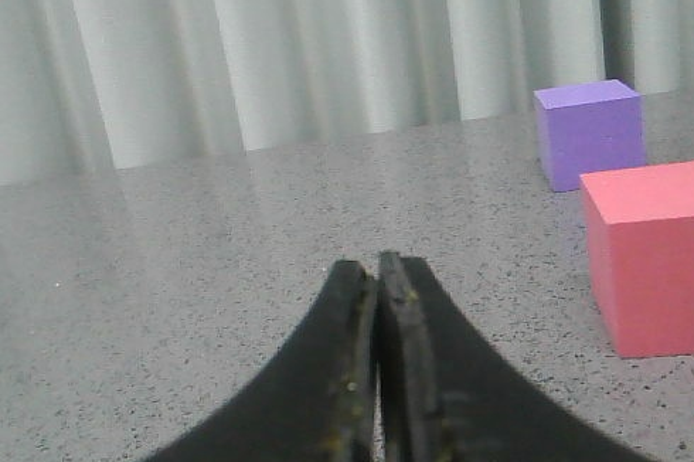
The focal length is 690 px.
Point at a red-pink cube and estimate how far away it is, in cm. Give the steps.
Position in the image: (680, 252)
Edge pixels: (673, 164), (687, 353)
Apparent size = √((687 − 673)² + (353 − 164)²) = 190 px
Actual size ≈ 8.2 cm
Depth = focal length × actual size ÷ apparent size = 690 × 8.2 ÷ 190 = 29.8 cm
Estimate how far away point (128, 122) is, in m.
0.730
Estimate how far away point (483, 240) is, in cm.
42.3
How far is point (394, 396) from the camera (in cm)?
9.7
